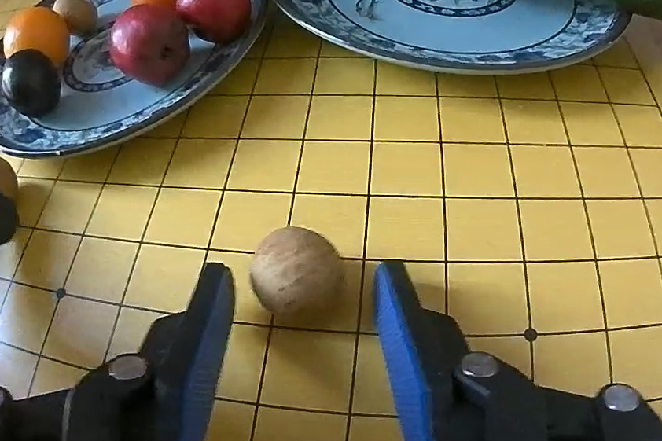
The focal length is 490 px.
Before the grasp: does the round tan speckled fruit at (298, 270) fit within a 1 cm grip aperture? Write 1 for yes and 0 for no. 0
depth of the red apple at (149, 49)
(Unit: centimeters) about 17.3 cm
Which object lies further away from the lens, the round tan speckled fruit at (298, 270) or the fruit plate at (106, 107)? the fruit plate
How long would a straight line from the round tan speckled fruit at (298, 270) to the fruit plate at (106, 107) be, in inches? about 4.6 in
